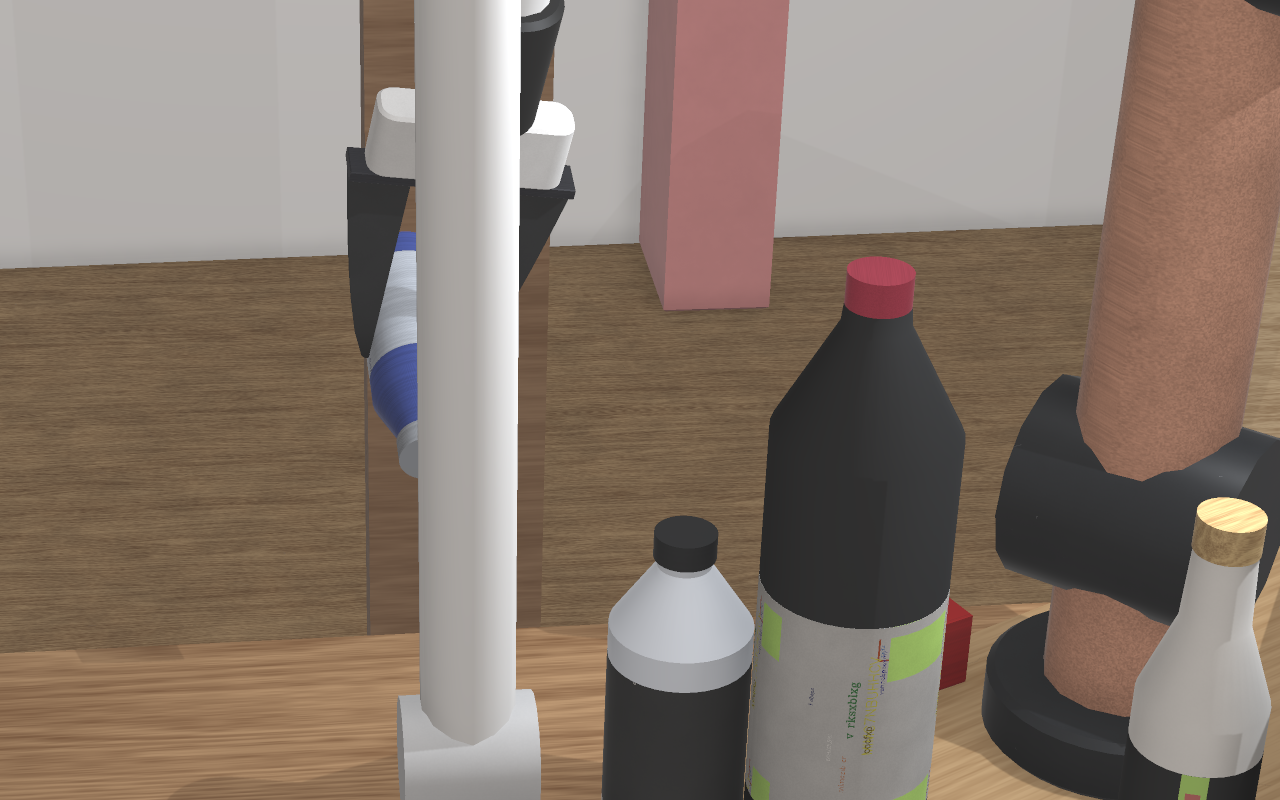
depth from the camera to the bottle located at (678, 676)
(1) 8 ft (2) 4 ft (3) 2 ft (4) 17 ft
2
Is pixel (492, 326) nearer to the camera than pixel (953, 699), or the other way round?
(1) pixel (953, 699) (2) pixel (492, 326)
2
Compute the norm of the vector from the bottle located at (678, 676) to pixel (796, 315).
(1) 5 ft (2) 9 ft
2
